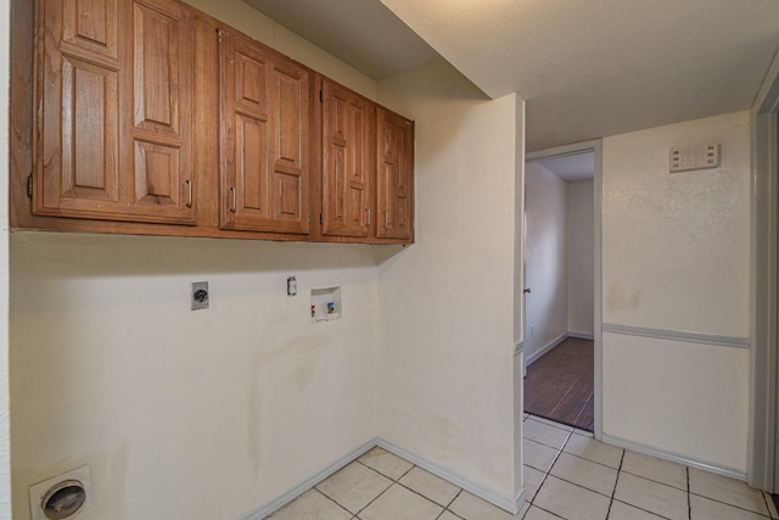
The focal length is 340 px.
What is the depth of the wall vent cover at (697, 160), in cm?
212.9
